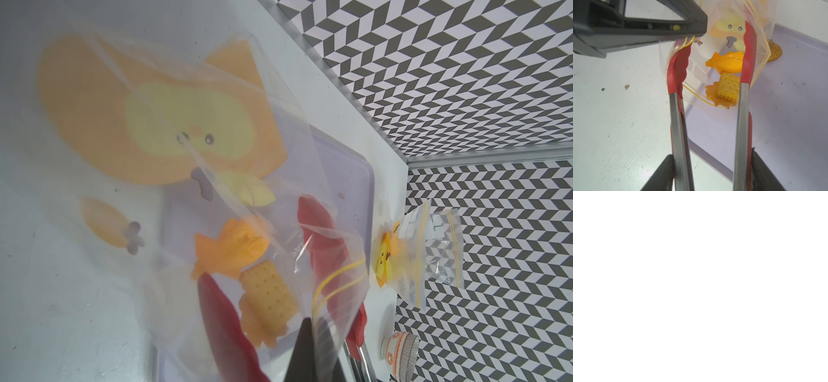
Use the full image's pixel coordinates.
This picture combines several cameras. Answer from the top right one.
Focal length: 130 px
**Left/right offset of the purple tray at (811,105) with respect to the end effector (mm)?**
188 mm right

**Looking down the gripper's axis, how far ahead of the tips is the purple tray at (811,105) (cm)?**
12.9 cm

